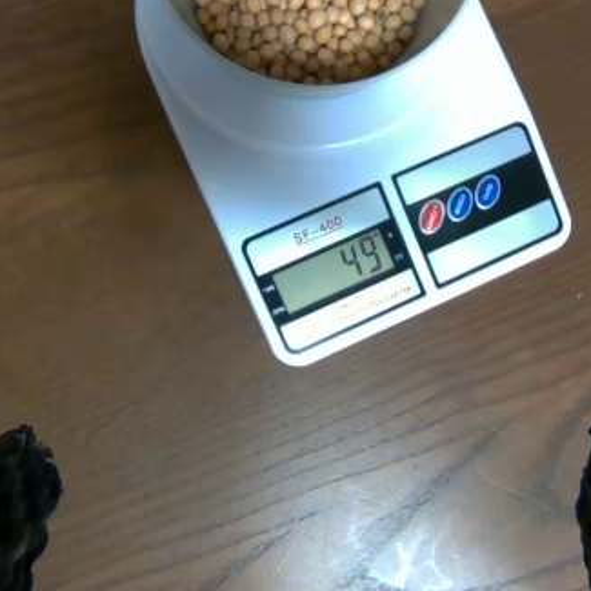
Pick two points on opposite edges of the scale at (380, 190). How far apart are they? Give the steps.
Actual size ≈ 15.1 cm
Edges: (191, 166), (495, 36)
Apparent size = √((495 - 191)² + (166 - 36)²) = 331 px
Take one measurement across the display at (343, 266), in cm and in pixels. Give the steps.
Actual size ≈ 5.2 cm
Edges: (280, 295), (386, 248)
Apparent size = √((386 - 280)² + (295 - 248)²) = 116 px
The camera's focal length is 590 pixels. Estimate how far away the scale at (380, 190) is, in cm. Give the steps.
Depth = focal length · actual size / apparent size = 590 · 15.1 / 331 = 26.9 cm
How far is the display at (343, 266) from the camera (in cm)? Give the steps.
Depth = focal length · actual size / apparent size = 590 · 5.2 / 116 = 26.4 cm
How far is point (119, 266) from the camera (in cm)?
27.2
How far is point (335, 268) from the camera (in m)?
0.262
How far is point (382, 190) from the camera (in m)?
0.264
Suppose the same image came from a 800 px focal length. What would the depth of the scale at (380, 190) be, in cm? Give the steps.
Depth = focal length · actual size / apparent size = 800 · 15.1 / 331 = 36.5 cm
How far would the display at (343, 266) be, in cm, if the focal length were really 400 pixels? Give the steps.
Depth = focal length · actual size / apparent size = 400 · 5.2 / 116 = 17.9 cm
